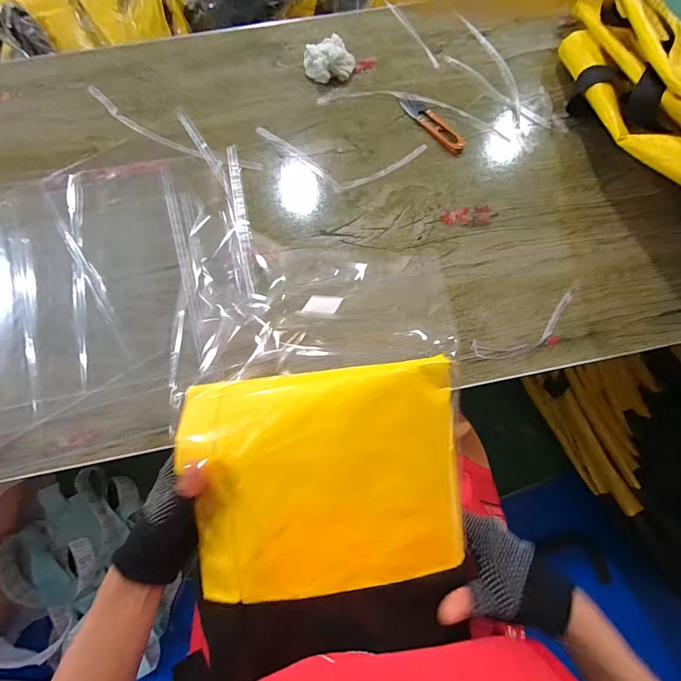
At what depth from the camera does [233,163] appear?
0.491 m

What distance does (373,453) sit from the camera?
292 mm

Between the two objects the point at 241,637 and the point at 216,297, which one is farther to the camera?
the point at 216,297

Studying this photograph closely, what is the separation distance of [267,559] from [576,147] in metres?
0.633

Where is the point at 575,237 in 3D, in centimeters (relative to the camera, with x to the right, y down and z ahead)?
(30.3, -13.3, 47.0)

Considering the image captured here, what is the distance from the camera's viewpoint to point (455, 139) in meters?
0.502

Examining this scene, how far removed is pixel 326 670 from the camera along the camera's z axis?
24.5 centimetres

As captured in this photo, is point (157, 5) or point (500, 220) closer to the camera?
point (500, 220)

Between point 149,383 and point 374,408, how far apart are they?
0.284m

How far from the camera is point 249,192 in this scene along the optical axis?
1.592 feet

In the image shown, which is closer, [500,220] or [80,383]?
[80,383]

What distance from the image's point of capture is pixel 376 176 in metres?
0.494

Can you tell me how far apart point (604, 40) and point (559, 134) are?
0.371ft

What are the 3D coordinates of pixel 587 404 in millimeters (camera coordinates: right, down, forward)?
(494, 128, 730)

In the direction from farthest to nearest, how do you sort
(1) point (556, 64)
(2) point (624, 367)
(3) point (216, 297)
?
(2) point (624, 367) → (1) point (556, 64) → (3) point (216, 297)

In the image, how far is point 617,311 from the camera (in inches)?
17.78

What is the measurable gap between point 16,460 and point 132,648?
249 mm

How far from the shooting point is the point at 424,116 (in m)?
0.515

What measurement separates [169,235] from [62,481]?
0.692 meters

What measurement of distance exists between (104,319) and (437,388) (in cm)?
40.5

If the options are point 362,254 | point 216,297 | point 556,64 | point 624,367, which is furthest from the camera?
point 624,367

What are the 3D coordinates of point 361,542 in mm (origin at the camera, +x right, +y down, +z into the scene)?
(17, 162, 293)

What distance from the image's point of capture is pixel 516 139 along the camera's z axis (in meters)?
0.505
